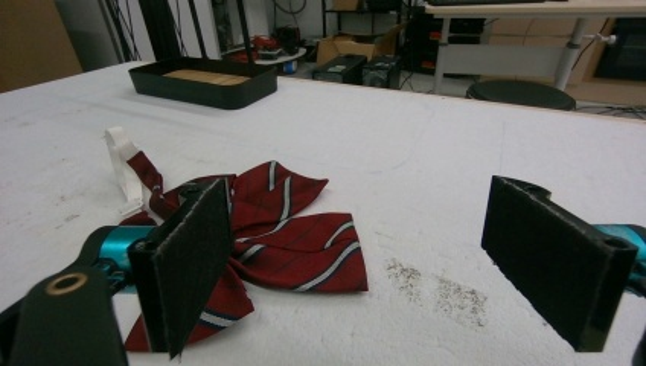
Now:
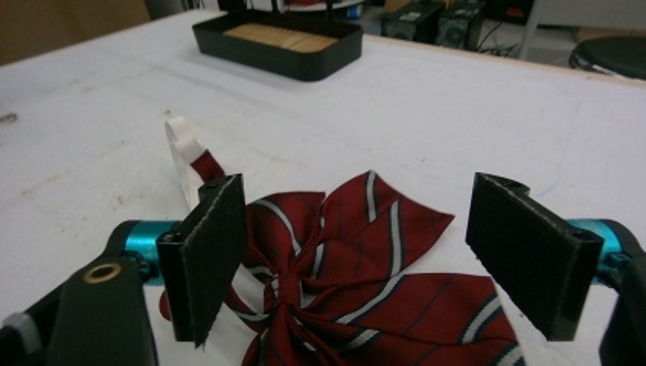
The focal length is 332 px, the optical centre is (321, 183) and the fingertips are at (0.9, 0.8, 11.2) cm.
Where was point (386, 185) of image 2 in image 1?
[283, 168]
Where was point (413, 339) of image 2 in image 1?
[291, 250]
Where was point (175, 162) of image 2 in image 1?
[114, 166]
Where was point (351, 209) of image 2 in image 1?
[256, 184]
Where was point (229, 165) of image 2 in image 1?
[161, 168]
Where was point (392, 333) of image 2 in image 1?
[276, 246]
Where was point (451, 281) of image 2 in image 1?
[322, 217]
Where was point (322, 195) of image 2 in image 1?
[233, 176]
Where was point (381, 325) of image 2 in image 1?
[269, 242]
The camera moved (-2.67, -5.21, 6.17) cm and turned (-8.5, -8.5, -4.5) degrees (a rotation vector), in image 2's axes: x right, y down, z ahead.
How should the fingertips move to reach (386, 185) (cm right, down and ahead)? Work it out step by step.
Match in image 1: (283, 168)
Lens distortion: small
With the camera's turn undone = (283, 168) rotated by (8.5, 8.5, 4.5) degrees = (335, 117)
Parallax in y = 117 - 185 = -68 px
Pixels from centre = 117 - 183 = -66 px
Depth = (focal length * move down - pixels from centre * move ahead) / parallax = (332 * (-5.21) - (-66) * 6.17) / (-68) = (-1729.72 - (-407.22)) / (-68) = -1322.5 / (-68) = 19.4 cm
Right of the camera = (x - centre x) * depth / focal length = (386 - 321) * 19.4 / 332 = 3.8 cm
Down from the camera = (y - centre y) * depth / focal length = (185 - 183) * 19.4 / 332 = 0.1 cm
From the fingertips = (right, down, depth) - fingertips = (3.8, 0.1, 19.4) - (0.9, 0.8, 11.2) = (2.9, -0.7, 8.2) cm
Would closing now pinch that exact spot? no
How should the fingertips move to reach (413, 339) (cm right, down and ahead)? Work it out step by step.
Match in image 1: (291, 250)
Lens distortion: small
With the camera's turn undone = (291, 250) rotated by (8.5, 8.5, 4.5) degrees = (337, 199)
Parallax in y = 199 - 339 = -140 px
Pixels from centre = 199 - 183 = 16 px
Depth = (focal length * move down - pixels from centre * move ahead) / parallax = (332 * (-5.21) - 16 * 6.17) / (-140) = (-1729.72 - 98.72) / (-140) = -1828.44 / (-140) = 13.1 cm
Right of the camera = (x - centre x) * depth / focal length = (413 - 321) * 13.1 / 332 = 3.6 cm
Down from the camera = (y - centre y) * depth / focal length = (339 - 183) * 13.1 / 332 = 6.2 cm
From the fingertips = (right, down, depth) - fingertips = (3.6, 6.2, 13.1) - (0.9, 0.8, 11.2) = (2.7, 5.4, 1.9) cm
Would closing now pinch that exact spot? no
